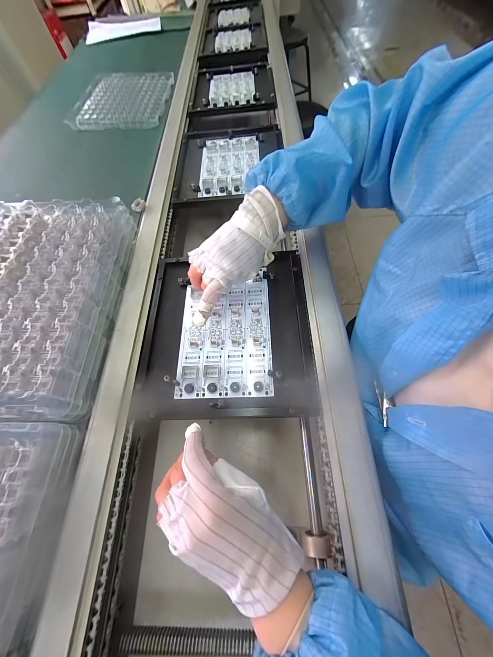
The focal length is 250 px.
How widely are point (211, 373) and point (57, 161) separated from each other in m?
0.83

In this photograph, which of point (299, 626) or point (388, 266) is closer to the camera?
point (299, 626)

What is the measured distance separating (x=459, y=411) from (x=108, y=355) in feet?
1.28

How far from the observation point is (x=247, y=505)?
0.20 metres

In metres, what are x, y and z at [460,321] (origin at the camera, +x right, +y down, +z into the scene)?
(0.172, -0.006, 0.200)

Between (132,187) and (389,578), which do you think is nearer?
(389,578)

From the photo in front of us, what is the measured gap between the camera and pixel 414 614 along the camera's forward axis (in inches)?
26.23

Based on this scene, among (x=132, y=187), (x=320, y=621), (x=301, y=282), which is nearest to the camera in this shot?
(x=320, y=621)

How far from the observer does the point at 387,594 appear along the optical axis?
216 mm

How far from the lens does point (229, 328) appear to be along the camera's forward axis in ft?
1.19

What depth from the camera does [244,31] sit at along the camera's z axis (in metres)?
0.92

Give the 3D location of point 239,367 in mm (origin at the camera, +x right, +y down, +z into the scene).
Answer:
(-9, 53, 335)

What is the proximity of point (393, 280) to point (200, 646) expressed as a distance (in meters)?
0.45

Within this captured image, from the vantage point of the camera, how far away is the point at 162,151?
56.0 centimetres

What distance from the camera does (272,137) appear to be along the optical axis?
22.48 inches

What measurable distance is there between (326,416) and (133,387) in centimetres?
24.9

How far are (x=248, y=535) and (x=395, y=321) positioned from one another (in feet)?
0.80

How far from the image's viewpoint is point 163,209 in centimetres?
47.5

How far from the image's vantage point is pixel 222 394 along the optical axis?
0.32 metres

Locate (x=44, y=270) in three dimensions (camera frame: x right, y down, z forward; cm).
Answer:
(-28.5, -8.2, 35.0)

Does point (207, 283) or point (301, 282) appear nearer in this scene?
point (207, 283)

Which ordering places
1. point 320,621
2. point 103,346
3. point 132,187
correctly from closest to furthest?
point 320,621 → point 103,346 → point 132,187

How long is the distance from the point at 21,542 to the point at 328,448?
1.035 feet
